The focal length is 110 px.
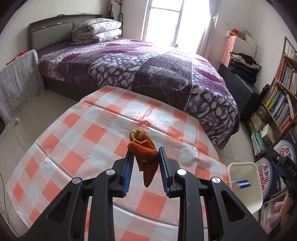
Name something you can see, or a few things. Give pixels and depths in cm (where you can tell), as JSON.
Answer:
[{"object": "white trash bin", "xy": [247, 193]}, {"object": "grey checked cushion", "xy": [16, 87]}, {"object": "purple blanket", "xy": [149, 67], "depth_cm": 52.0}, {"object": "checked table", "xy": [89, 141], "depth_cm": 29.7}, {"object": "curled orange peel", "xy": [144, 152], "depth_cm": 10.3}]

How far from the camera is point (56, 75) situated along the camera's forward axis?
2.101 feet

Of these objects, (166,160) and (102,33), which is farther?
(102,33)

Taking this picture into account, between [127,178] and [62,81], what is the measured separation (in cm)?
98.5

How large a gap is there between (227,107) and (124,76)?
0.51 metres

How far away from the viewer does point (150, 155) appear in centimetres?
10.4

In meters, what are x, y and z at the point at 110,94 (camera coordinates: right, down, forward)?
(-0.150, -0.121, 0.462)

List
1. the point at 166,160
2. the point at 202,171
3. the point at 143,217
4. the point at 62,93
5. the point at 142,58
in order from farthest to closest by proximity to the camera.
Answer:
the point at 62,93 > the point at 142,58 > the point at 202,171 > the point at 143,217 > the point at 166,160

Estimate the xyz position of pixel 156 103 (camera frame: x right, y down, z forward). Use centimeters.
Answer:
(4.1, -7.8, 46.2)

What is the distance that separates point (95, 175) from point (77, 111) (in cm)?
24.5

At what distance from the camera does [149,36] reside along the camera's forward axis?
2.01 m

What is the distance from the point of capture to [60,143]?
0.27m

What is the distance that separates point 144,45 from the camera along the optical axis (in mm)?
1158

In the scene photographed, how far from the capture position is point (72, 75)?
0.59 metres

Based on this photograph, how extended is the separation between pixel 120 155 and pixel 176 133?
0.19 m

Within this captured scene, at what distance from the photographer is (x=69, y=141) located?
0.917ft

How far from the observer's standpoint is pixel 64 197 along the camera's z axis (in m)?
0.04

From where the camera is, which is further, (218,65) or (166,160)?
(218,65)
